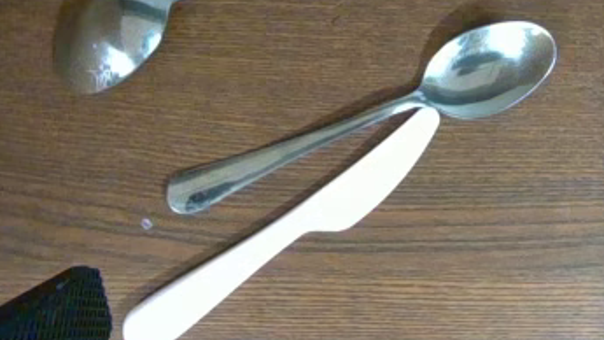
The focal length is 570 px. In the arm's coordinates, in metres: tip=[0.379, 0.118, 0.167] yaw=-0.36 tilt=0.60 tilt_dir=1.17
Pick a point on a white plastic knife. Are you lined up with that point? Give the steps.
White plastic knife: pixel (333, 209)
Going straight down, the gripper lands at: (365, 217)
Offset right in the image ~ -0.015 m
Offset up in the image ~ 0.004 m
Image right, in the arm's axes = (cos(yaw), sin(yaw)) = (cos(-0.36), sin(-0.36)) = (0.936, -0.352)
Image up, in the arm's axes = (-sin(yaw), cos(yaw)) = (0.352, 0.936)
Move = offset right * image right + offset up * image up = -0.015 * (0.936, -0.352) + 0.004 * (0.352, 0.936) = (-0.013, 0.009) m
Target = tip + move = (0.379, 0.118) + (-0.013, 0.009) = (0.366, 0.127) m
Length of the move = sqrt((-0.013)**2 + 0.009**2) = 0.016 m
Lined up (within 0.02 m)? 0.016 < 0.02, so yes
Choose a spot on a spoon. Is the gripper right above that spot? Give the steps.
Spoon: pixel (489, 67)
Going straight down, the gripper lands at: (365, 217)
Offset right in the image ~ 0.059 m
Offset up in the image ~ 0.073 m
Image right, in the arm's axes = (cos(yaw), sin(yaw)) = (cos(-0.36), sin(-0.36)) = (0.936, -0.352)
Image up, in the arm's axes = (-sin(yaw), cos(yaw)) = (0.352, 0.936)
Move = offset right * image right + offset up * image up = 0.059 * (0.936, -0.352) + 0.073 * (0.352, 0.936) = (0.081, 0.048) m
Target = tip + move = (0.379, 0.118) + (0.081, 0.048) = (0.460, 0.166) m
Length of the move = sqrt(0.081**2 + 0.048**2) = 0.094 m
Lined up (within 0.02 m)? 0.094 >= 0.02, so no
